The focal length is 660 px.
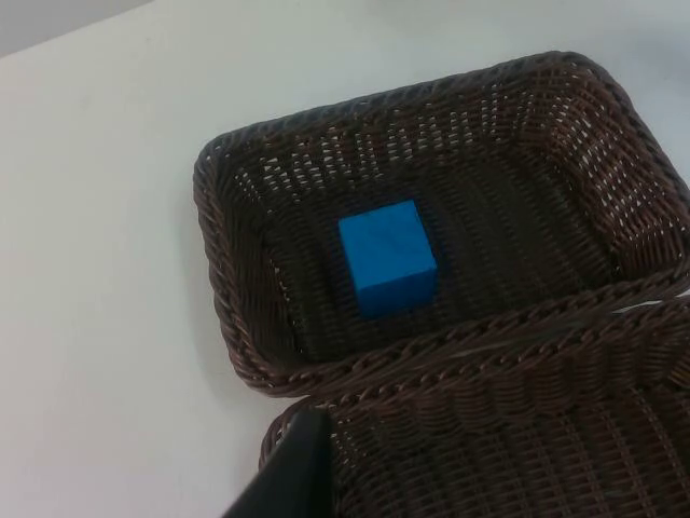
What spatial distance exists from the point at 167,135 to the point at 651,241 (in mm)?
364

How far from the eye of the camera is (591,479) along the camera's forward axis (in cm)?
38.6

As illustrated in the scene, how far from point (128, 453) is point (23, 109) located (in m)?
0.312

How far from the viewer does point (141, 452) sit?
0.410m

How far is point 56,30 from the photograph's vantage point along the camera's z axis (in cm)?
58.4

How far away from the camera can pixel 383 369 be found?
0.362 m

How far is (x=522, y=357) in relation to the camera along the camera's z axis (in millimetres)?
370

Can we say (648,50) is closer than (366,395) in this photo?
No

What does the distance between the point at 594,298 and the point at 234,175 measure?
9.45 inches

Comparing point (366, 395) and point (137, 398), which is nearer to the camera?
point (366, 395)

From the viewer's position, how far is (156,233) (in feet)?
1.595

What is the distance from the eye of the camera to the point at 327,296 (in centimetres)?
44.3

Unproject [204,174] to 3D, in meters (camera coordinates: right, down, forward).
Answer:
(-0.094, -0.063, 0.427)

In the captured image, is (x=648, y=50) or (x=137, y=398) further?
(x=648, y=50)

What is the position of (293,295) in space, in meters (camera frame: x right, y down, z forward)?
(-0.037, 0.016, 0.445)

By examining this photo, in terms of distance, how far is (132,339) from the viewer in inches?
17.58

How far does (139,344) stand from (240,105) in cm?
21.6

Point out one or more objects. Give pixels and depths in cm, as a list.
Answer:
- blue cube (388, 256): 39.6 cm
